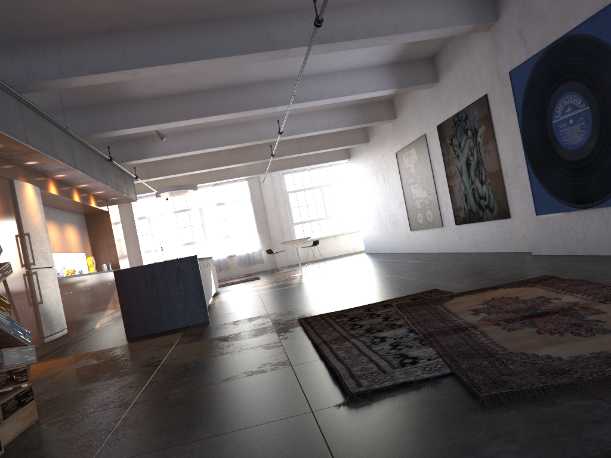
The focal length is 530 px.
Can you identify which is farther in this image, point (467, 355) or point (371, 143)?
point (371, 143)

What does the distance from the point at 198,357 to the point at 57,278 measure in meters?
4.55

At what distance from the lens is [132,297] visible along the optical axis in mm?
7303

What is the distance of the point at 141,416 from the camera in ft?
10.6

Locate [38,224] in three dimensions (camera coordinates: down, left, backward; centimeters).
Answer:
(-23, 421, -768)

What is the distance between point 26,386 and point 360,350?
7.59ft

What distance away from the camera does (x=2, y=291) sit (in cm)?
628

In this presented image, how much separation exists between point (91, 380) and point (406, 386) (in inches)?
126

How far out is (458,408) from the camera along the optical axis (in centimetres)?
235

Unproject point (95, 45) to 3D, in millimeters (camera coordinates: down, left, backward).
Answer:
(-2497, 2976, -6765)

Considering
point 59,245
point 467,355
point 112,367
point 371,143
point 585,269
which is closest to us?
point 467,355

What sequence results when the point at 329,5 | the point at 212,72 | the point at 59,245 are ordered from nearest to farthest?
1. the point at 329,5
2. the point at 212,72
3. the point at 59,245

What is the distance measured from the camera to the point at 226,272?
20984 millimetres

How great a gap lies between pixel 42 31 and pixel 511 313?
6.24 m

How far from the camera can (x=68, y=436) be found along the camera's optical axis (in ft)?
10.2

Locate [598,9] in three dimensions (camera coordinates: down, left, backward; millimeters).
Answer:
(-2509, -2933, -5727)

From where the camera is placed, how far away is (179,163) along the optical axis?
1534 centimetres

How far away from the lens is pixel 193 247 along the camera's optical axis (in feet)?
68.6

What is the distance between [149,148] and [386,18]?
7.17 metres

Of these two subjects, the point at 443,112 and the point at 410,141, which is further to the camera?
the point at 410,141

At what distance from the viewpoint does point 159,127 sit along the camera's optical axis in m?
9.87

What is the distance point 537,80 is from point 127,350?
621 centimetres

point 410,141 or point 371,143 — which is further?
point 371,143
